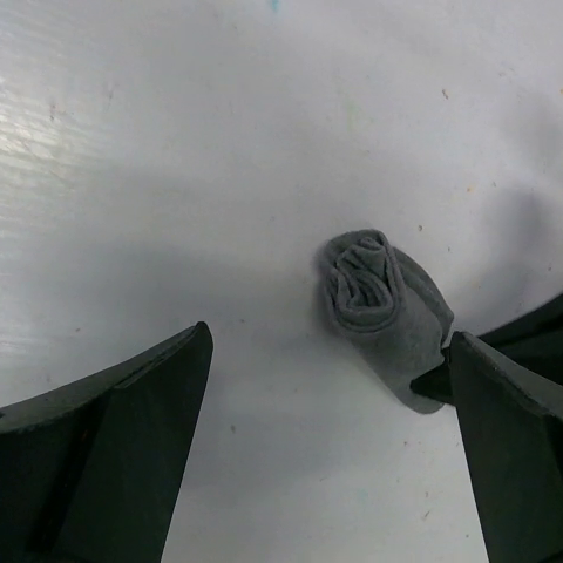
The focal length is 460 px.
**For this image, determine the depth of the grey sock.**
0.215 m.

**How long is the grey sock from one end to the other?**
0.083 m.

